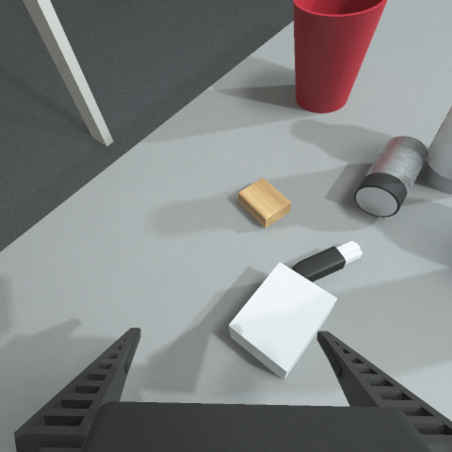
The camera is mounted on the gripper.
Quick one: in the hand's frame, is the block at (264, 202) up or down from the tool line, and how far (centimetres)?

3.9 cm up.

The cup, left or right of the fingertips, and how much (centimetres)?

It comes to 9.3 cm to the right.

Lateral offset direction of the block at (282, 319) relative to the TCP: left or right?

Right, no doubt.

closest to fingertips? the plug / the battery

Looks like the plug.

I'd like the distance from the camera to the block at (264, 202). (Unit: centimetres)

Around 27.3 cm.

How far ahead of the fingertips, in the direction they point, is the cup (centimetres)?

It's 17.5 cm.

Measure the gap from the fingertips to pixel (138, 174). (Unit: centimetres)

The gap is 21.6 cm.

